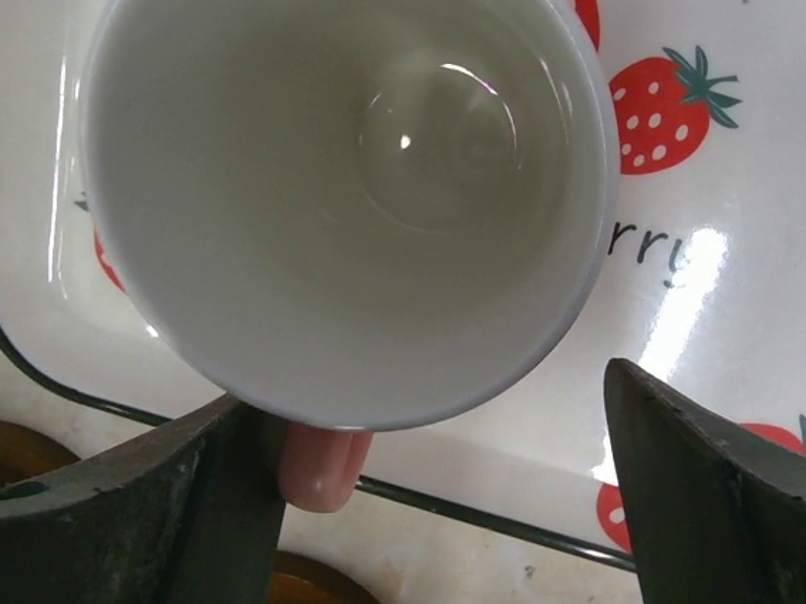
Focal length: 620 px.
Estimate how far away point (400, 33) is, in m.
0.151
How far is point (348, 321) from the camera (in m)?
0.119
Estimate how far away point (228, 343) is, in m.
0.102
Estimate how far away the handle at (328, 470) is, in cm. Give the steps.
Physical size ≈ 1.6 cm
Opposite edges: (279, 464), (360, 474)
Size in the image = sqrt((360 - 279)^2 + (474 - 464)^2) = 82 px
Depth = focal length * physical size / size in the image = 620 * 1.6 / 82 = 12.1 cm
